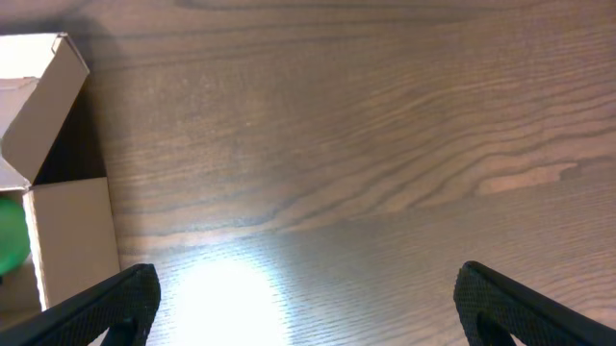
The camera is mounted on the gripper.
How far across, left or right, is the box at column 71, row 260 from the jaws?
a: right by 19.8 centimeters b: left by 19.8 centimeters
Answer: b: left by 19.8 centimeters
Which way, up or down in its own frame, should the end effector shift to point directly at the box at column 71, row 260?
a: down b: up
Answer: a: down
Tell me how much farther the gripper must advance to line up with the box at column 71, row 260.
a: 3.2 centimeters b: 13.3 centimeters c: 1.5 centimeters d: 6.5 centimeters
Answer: b: 13.3 centimeters
